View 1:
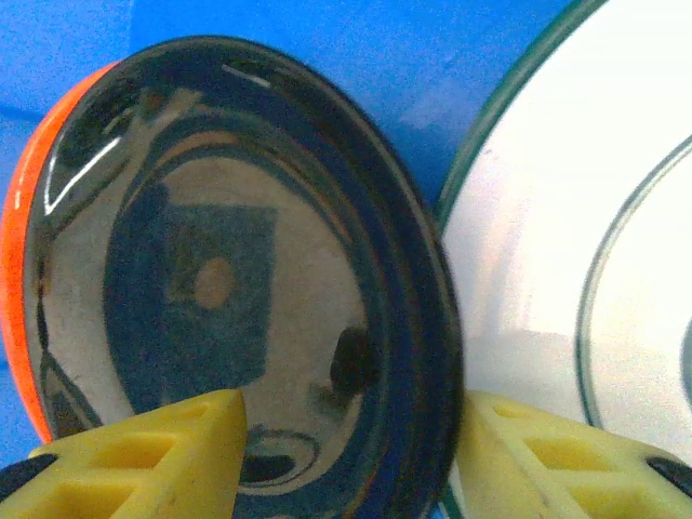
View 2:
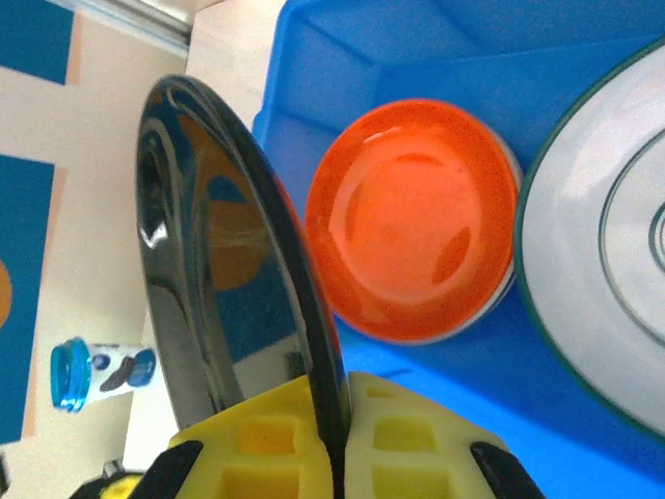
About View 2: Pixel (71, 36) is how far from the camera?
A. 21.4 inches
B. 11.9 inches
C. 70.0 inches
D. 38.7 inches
A. 21.4 inches
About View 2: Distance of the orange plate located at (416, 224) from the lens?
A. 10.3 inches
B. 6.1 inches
A. 10.3 inches
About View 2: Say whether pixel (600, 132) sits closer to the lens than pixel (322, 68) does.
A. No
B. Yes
B. Yes
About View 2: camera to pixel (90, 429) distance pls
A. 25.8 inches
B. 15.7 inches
A. 25.8 inches
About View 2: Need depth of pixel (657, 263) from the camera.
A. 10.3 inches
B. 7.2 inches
B. 7.2 inches
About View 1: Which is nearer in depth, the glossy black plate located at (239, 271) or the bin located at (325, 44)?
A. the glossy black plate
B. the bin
A. the glossy black plate
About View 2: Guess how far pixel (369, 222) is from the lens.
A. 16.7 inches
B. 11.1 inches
B. 11.1 inches
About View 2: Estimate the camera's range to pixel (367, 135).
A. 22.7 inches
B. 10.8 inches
B. 10.8 inches
